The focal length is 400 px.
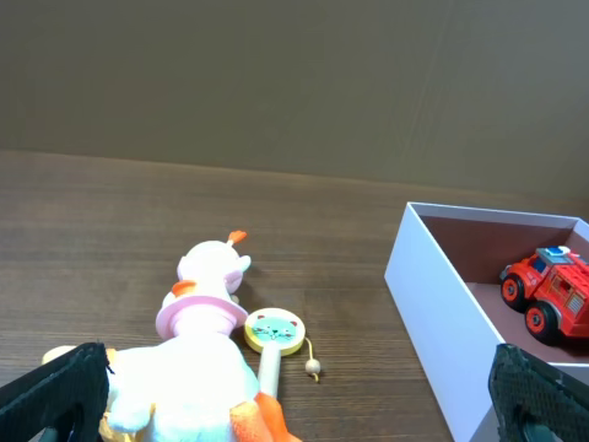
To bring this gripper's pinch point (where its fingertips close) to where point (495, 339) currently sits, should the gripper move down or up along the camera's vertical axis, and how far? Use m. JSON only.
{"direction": "down", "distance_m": 0.035}

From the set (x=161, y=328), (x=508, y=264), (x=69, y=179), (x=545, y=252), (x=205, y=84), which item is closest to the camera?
(x=161, y=328)

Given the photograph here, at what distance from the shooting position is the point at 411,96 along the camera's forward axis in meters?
0.589

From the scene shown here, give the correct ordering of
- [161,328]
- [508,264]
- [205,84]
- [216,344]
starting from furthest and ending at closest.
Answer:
1. [205,84]
2. [508,264]
3. [161,328]
4. [216,344]

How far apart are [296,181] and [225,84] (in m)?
0.172

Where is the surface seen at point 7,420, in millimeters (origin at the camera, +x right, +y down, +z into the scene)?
(-46, 32, 65)

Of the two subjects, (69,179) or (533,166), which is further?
(533,166)

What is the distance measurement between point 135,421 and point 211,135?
0.471m

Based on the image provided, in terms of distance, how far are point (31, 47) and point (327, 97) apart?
39.5cm

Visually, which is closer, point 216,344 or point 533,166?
point 216,344

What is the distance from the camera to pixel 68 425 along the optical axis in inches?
3.28

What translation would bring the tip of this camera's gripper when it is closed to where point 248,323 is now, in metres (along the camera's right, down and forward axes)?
(-0.038, 0.050, 0.232)

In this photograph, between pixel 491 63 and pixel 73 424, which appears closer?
pixel 73 424

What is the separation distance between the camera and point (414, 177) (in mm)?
660

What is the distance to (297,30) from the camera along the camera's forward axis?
1.737ft

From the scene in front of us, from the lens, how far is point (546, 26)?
55.0cm

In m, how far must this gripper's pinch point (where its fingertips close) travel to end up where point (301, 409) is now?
0.205

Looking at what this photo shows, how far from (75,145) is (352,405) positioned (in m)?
0.530

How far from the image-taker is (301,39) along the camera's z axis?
53.6cm

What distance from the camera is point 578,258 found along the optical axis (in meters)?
0.371

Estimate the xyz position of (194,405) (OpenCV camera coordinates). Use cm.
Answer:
(-4.7, 8.7, 18.7)

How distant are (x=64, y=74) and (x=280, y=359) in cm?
48.4

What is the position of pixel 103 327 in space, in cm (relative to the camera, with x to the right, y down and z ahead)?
(-15.1, 8.4, 31.7)

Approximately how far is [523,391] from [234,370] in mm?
155

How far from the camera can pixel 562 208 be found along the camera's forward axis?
0.657 metres

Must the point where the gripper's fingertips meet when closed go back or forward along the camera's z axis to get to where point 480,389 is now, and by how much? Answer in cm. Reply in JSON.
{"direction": "forward", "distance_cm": 14.4}

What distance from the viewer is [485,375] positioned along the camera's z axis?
9.25 inches
